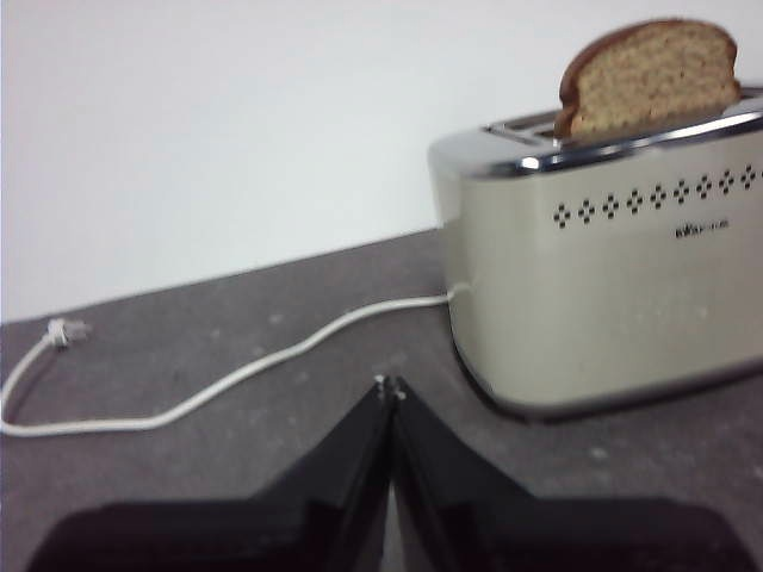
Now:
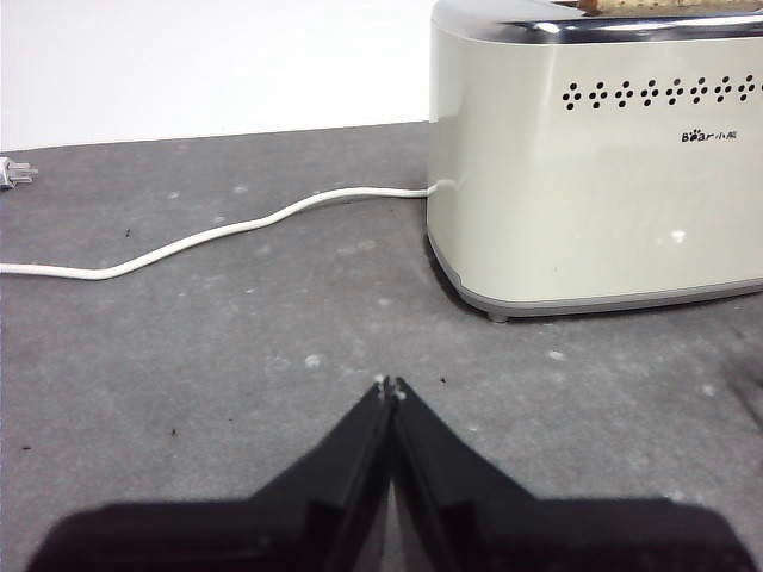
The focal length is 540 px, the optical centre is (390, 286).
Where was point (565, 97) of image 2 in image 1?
[556, 217]
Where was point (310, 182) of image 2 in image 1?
[340, 303]
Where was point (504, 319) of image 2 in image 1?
[541, 421]
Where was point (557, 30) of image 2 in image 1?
[539, 165]
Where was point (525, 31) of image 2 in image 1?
[510, 170]
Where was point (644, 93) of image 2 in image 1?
[629, 203]
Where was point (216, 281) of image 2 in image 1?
[261, 416]
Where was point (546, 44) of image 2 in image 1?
[531, 176]
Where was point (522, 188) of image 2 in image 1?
[534, 299]
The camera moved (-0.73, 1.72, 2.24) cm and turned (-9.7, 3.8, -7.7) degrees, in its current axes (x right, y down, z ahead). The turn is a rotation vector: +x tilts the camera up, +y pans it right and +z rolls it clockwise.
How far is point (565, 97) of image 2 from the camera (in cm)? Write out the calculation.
Match in image 1: (556, 217)
Lens distortion: small
Without the rotation = (556, 217) rotated by (9.7, -3.8, 7.7) degrees = (536, 145)
Parallax in y = 145 - 97 = 48 px
Pixels from centre = 145 - 286 = -141 px
Depth = (focal length * move down - pixels from centre * move ahead) / parallax = (540 * 1.72 - (-141) * 2.24) / 48 = (928.8 - (-315.84)) / 48 = 1244.64 / 48 = 25.9 cm
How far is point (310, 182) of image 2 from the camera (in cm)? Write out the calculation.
Match in image 1: (340, 303)
Lens distortion: small
Without the rotation = (340, 303) rotated by (9.7, -3.8, 7.7) degrees = (307, 202)
Parallax in y = 202 - 182 = 20 px
Pixels from centre = 202 - 286 = -84 px
Depth = (focal length * move down - pixels from centre * move ahead) / parallax = (540 * 1.72 - (-84) * 2.24) / 20 = (928.8 - (-188.16)) / 20 = 1116.96 / 20 = 55.8 cm
